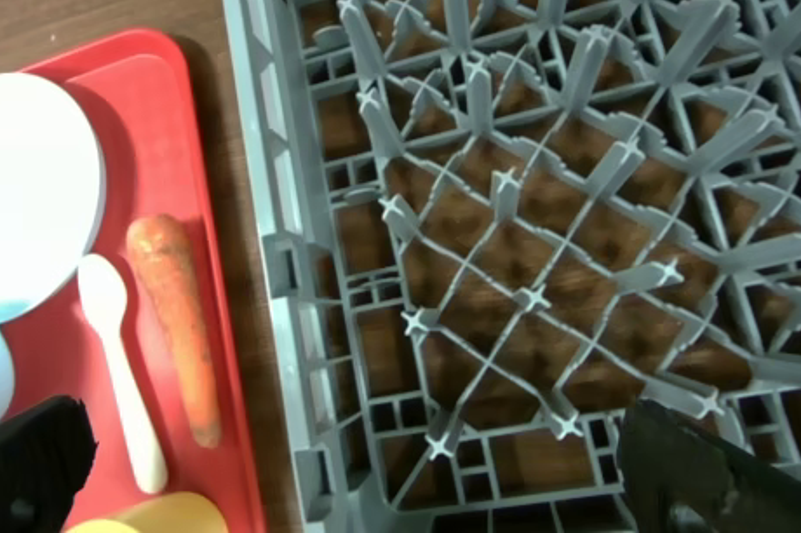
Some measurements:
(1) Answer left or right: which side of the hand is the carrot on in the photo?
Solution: left
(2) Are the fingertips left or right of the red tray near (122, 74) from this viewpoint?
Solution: right
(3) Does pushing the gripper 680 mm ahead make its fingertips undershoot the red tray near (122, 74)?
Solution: no
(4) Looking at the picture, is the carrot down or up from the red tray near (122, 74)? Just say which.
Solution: down
